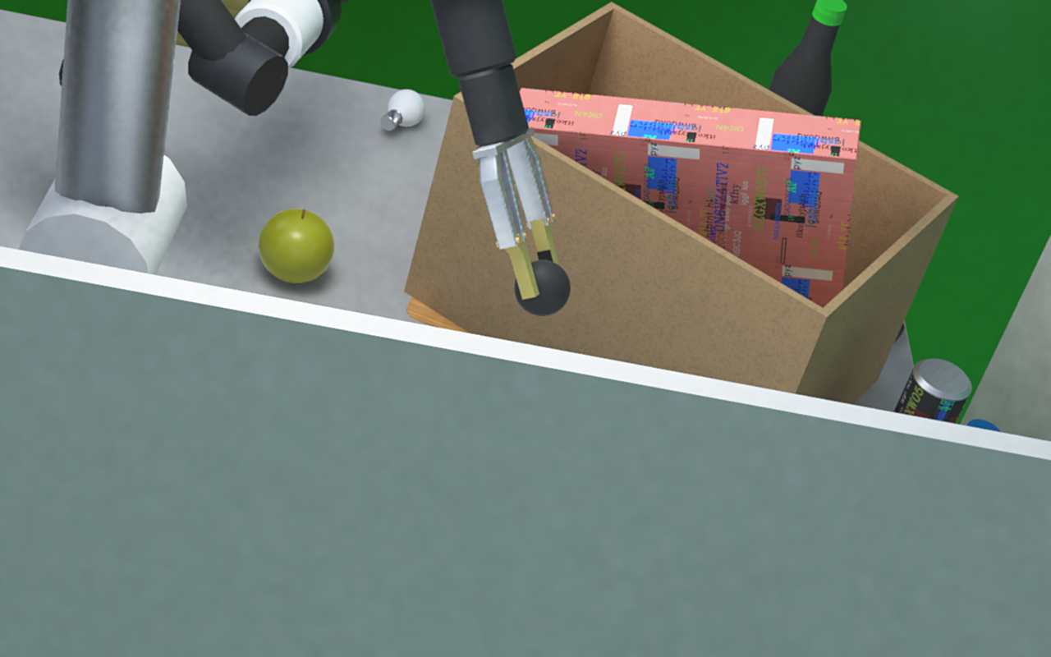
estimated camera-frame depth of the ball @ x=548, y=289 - 1.66 m
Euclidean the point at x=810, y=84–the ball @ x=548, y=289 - 0.64 m
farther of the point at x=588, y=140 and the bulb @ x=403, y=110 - The bulb @ x=403, y=110
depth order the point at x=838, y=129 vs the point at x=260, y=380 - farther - The point at x=838, y=129
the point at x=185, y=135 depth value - 2.16 m
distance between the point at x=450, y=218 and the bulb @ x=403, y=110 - 0.29 m
